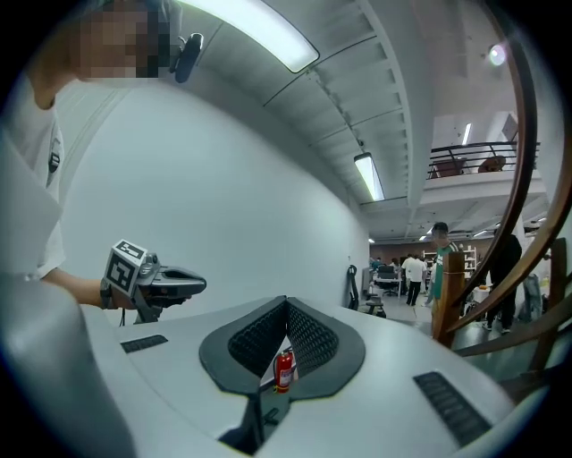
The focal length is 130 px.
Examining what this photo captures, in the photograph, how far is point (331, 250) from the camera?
66.91 inches

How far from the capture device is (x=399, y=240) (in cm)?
473.1

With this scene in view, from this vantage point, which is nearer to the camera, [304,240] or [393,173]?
[304,240]

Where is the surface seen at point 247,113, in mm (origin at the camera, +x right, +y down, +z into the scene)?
(-329, -956, 868)

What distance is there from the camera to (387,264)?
4.87 metres

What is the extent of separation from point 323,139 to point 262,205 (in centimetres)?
118.7

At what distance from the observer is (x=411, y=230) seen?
12.816 feet

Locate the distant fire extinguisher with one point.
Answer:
(282,370)

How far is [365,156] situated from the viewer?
1.16 m

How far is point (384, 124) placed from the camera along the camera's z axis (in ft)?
3.36

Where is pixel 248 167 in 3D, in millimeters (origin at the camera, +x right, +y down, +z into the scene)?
(-272, -443, 878)

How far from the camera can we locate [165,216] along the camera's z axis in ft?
1.67

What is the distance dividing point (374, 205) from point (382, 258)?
3371 mm

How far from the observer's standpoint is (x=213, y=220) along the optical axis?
686 mm

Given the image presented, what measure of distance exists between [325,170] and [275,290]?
1.67 m

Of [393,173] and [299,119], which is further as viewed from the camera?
[393,173]

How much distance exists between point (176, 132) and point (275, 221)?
87.0 cm
